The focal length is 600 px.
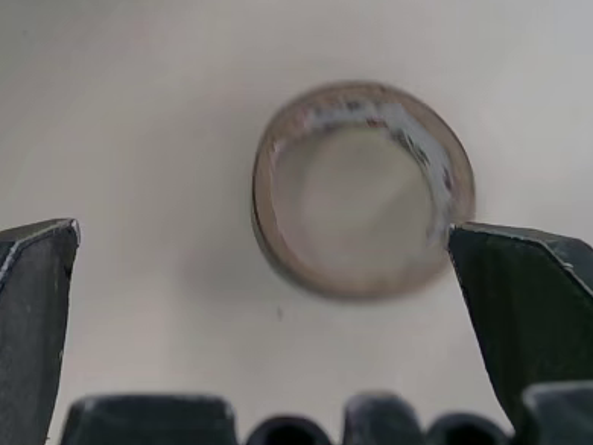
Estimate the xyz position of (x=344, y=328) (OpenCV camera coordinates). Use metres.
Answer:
(0.011, 0.026, 0.151)

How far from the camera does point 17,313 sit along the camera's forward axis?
0.069m

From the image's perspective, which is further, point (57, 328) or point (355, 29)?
point (355, 29)

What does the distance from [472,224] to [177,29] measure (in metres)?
0.101

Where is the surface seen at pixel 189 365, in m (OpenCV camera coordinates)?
(-0.025, 0.034, 0.142)

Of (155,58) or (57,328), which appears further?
(155,58)

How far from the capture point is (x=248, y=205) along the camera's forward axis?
6.17 inches

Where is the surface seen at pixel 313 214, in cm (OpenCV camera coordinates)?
(0.4, -0.2, 14.9)

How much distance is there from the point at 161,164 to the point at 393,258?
0.062 m

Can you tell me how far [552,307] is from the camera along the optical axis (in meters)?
0.079

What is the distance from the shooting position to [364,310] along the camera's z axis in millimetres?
153

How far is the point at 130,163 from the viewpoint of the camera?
0.505 ft

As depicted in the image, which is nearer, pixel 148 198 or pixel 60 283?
pixel 60 283

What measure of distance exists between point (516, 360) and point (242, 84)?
0.344ft

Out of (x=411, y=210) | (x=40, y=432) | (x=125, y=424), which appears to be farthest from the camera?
(x=411, y=210)

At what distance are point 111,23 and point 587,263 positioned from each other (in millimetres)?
134

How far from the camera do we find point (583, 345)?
0.241 feet

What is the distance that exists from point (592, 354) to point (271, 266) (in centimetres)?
9.0

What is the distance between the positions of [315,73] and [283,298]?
62 millimetres

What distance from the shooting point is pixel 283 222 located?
0.147 metres

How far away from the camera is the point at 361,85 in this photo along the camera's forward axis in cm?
15.3

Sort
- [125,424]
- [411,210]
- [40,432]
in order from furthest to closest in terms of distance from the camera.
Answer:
[411,210], [40,432], [125,424]

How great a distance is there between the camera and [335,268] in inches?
5.75
